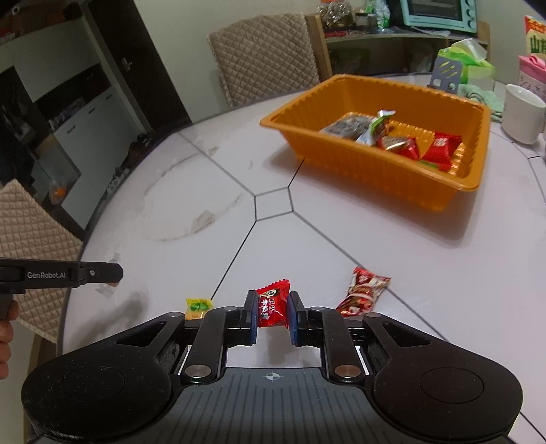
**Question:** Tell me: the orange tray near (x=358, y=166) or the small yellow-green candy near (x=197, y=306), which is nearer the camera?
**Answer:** I'd say the small yellow-green candy.

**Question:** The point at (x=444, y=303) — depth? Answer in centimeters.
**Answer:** 18.3 cm.

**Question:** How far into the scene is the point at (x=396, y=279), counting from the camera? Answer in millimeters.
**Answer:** 213 mm or so.

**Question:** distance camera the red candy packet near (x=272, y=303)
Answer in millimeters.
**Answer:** The depth is 134 mm.

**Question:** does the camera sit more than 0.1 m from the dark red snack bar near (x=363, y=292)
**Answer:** yes

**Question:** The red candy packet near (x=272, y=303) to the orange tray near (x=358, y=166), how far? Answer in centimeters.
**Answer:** I'd say 21.0 cm.

